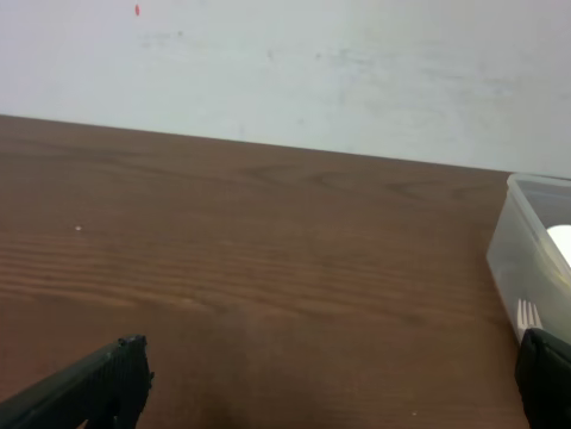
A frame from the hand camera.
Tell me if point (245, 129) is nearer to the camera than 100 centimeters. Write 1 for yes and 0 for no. 1
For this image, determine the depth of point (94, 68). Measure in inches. roughly 21.9 inches
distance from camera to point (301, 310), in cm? roughly 32.9 centimeters
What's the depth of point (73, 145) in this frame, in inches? roughly 21.4 inches
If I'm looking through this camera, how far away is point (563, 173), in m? roughly 0.606 meters
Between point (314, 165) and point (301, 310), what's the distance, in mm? roughly 286 millimeters
